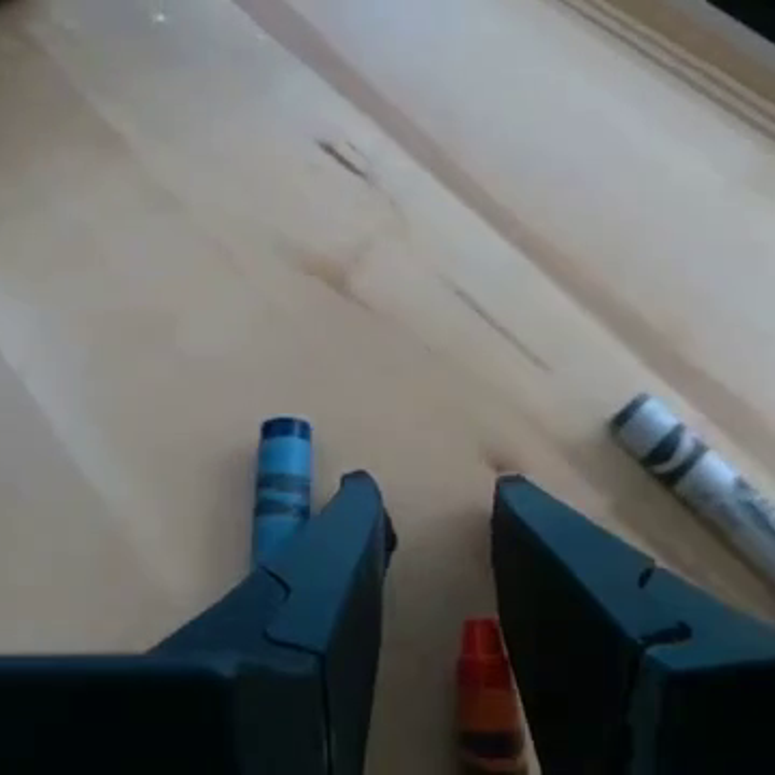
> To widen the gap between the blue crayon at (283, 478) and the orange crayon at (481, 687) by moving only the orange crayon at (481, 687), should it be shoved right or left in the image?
Right
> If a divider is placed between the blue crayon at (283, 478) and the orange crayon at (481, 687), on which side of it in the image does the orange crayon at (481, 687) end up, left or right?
Right
